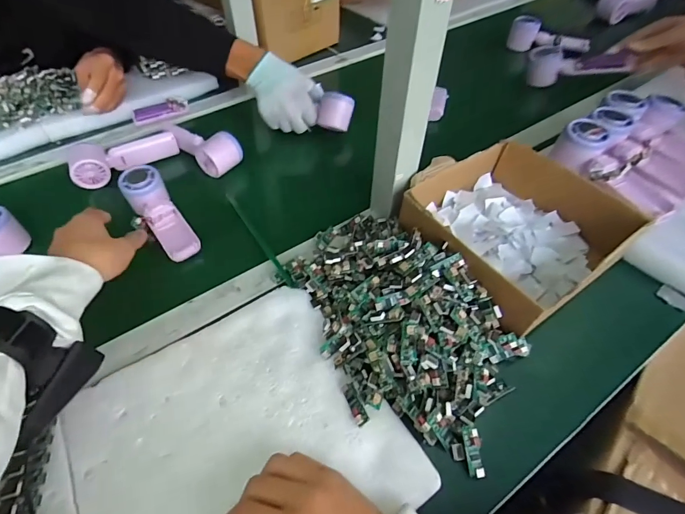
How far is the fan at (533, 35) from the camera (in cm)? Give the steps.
Opposite edges: (506, 39), (589, 40)
Physical size: about 17.7 cm
Size in the image = sqrt((589 - 506)^2 + (40 - 39)^2) = 83 px
Focal length: about 370 px
Depth = focal length * physical size / size in the image = 370 * 17.7 / 83 = 78.9 cm
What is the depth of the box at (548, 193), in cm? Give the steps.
Opposite edges: (455, 162), (581, 292)
Physical size: about 21.9 cm
Size in the image = sqrt((581 - 455)^2 + (292 - 162)^2) = 181 px
Depth = focal length * physical size / size in the image = 370 * 21.9 / 181 = 44.8 cm
